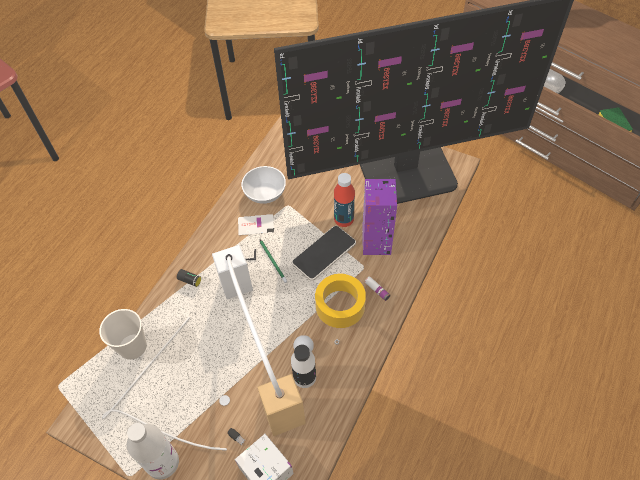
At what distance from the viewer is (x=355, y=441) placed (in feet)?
6.545

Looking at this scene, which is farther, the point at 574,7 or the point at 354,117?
the point at 574,7

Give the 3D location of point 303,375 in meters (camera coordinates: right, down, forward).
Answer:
(-0.033, 0.268, 1.253)

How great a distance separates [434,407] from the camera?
6.724 feet

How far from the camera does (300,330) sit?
4.537 feet

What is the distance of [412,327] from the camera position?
221.1 cm

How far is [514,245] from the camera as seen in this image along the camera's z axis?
2390 mm

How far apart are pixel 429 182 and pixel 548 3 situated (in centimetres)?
49.6

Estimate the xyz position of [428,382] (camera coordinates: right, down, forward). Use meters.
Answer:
(0.359, 0.472, 2.097)

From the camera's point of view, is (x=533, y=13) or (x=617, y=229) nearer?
(x=533, y=13)

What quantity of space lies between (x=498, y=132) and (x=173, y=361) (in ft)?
3.101

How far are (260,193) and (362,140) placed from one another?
30.1cm

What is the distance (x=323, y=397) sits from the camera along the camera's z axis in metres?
1.297

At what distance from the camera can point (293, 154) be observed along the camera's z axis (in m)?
1.445

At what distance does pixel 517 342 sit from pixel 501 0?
1260 mm

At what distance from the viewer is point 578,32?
2251 millimetres

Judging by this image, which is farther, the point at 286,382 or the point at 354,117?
the point at 354,117
